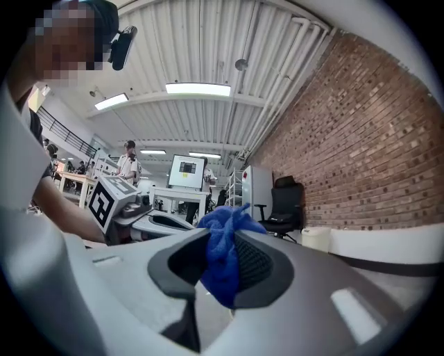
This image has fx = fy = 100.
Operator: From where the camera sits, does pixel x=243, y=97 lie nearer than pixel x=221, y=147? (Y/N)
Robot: Y
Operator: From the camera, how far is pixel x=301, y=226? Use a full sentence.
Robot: The distance between the lens and pixel x=301, y=226 is 1.02 meters.
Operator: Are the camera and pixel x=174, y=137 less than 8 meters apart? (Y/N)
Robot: Y
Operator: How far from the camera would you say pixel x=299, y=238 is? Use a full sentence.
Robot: The camera depth at pixel x=299, y=238 is 1.16 meters.
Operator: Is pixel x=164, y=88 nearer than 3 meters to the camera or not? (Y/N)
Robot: Y
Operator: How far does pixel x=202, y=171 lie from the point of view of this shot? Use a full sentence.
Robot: From the lens, pixel x=202, y=171 is about 1.32 meters away.
